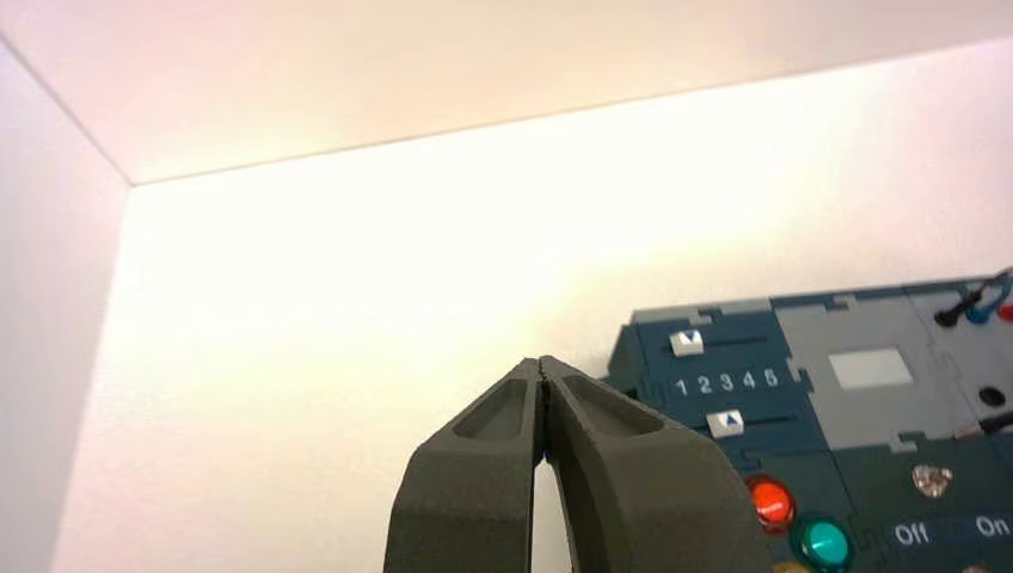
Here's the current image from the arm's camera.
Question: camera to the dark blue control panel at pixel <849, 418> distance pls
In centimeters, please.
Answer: 32.8

